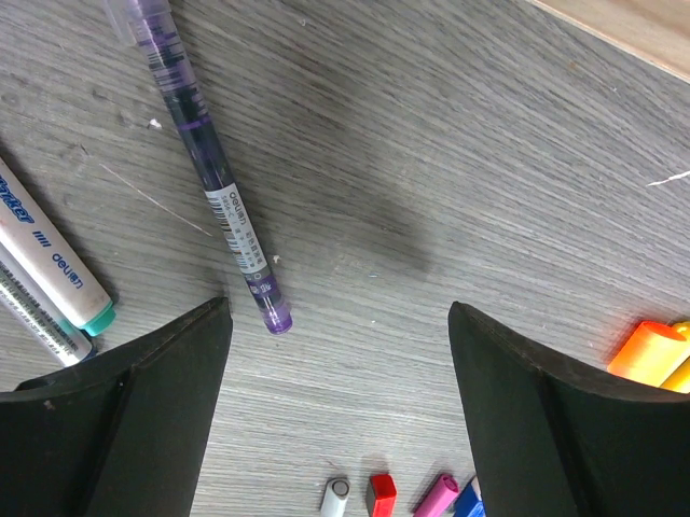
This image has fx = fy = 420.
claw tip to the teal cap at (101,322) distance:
3.0 inches.
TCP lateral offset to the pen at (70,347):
3.4 inches left.
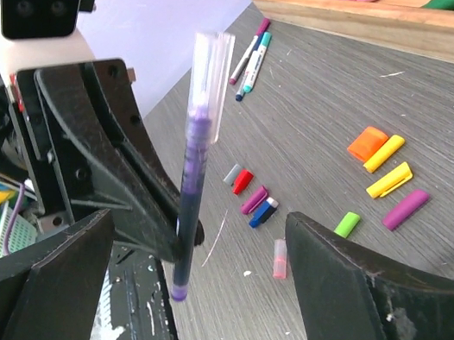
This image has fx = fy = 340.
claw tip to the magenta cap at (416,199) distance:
8.7 inches.
